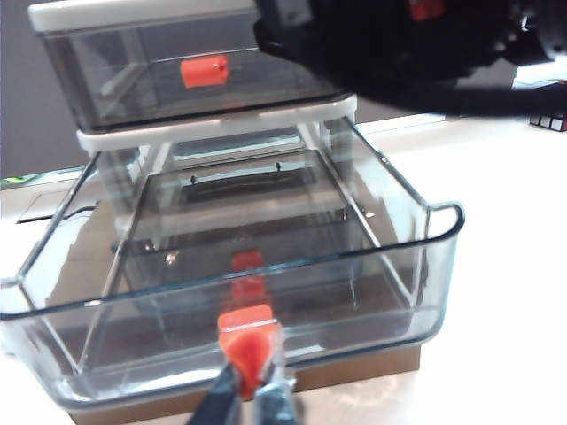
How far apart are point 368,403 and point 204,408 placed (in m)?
0.22

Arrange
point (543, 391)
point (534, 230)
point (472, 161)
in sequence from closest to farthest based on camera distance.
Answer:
point (543, 391), point (534, 230), point (472, 161)

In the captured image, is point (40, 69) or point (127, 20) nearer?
point (127, 20)

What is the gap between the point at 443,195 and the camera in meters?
0.49

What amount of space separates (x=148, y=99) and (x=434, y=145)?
21.29 inches

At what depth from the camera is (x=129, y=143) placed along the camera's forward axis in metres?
0.18

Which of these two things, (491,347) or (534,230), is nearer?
(491,347)

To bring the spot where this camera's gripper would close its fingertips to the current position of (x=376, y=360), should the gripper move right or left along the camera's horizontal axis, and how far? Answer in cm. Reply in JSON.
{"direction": "right", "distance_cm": 6.6}

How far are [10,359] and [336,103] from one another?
347mm

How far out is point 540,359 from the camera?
0.28 metres

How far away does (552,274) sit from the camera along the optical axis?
0.35m

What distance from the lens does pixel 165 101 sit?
181mm

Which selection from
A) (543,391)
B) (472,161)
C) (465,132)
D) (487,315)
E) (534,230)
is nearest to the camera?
(543,391)

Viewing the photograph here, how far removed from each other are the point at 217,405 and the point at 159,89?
142 millimetres

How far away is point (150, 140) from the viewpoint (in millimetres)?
184

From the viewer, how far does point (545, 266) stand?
361mm

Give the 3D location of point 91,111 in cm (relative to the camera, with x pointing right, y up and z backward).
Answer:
(-8.8, 4.5, -17.9)

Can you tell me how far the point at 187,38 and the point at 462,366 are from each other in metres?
0.27

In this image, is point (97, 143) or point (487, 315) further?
point (487, 315)

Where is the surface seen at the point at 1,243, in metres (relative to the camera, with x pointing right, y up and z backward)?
(-0.381, -0.040, -0.531)

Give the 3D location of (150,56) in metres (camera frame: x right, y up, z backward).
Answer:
(-0.060, 0.067, -0.172)

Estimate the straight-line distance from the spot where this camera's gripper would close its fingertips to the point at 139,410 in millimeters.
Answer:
218

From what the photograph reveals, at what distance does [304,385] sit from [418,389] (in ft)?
0.25

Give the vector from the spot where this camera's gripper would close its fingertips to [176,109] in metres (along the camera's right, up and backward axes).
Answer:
(-0.043, 0.085, -0.088)

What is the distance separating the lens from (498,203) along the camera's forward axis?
1.513ft

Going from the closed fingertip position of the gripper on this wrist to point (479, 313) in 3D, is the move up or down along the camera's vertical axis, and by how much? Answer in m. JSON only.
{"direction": "down", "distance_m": 0.042}

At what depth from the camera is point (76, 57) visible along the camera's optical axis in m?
0.17
